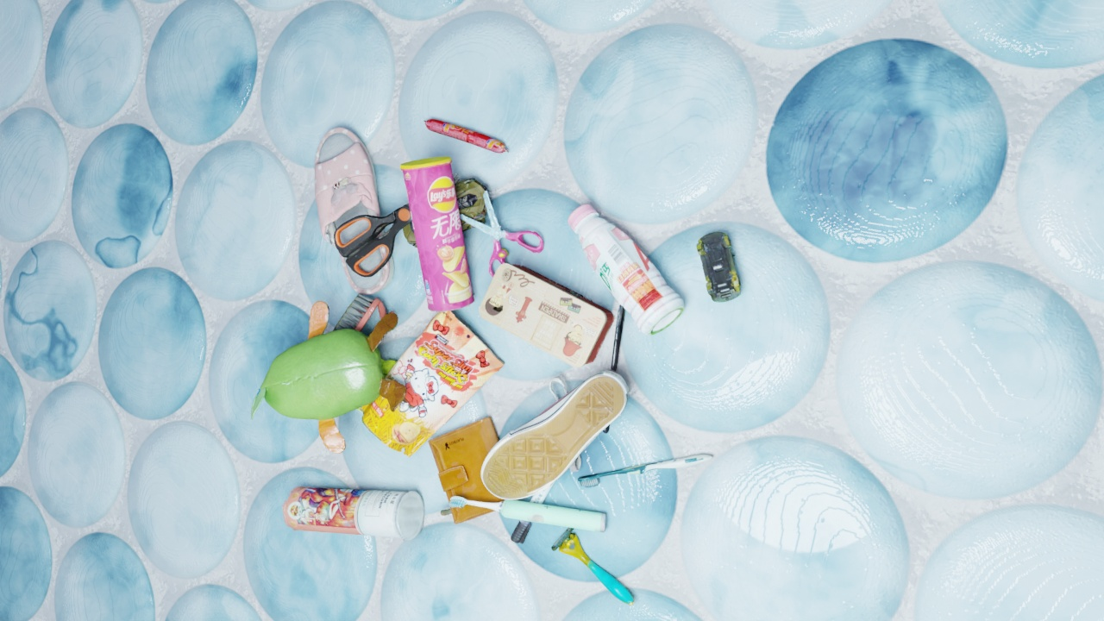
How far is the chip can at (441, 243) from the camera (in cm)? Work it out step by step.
Edges: (425, 158), (451, 311)
Real size across the line of sight ≈ 21.9 cm
Size in pixels = √((451 - 425)² + (311 - 158)²) = 155 px
Focal length ≈ 790 px
Distance from the camera = focal length · real size / size in pixels = 790 · 21.9 / 155 = 111.6 cm
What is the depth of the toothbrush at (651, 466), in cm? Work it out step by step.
Edges: (579, 482), (713, 454)
Real size across the line of sight ≈ 18.2 cm
Size in pixels = √((713 - 579)² + (482 - 454)²) = 137 px
Distance from the camera = focal length · real size / size in pixels = 790 · 18.2 / 137 = 104.9 cm
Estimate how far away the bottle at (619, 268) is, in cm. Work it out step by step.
Edges: (575, 209), (670, 325)
Real size across the line of sight ≈ 19.9 cm
Size in pixels = √((670 - 575)² + (325 - 209)²) = 150 px
Distance from the camera = focal length · real size / size in pixels = 790 · 19.9 / 150 = 104.8 cm
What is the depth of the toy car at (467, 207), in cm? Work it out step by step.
Edges: (402, 229), (484, 203)
Real size across the line of sight ≈ 12.7 cm
Size in pixels = √((484 - 402)² + (229 - 203)²) = 86 px
Distance from the camera = focal length · real size / size in pixels = 790 · 12.7 / 86 = 116.7 cm
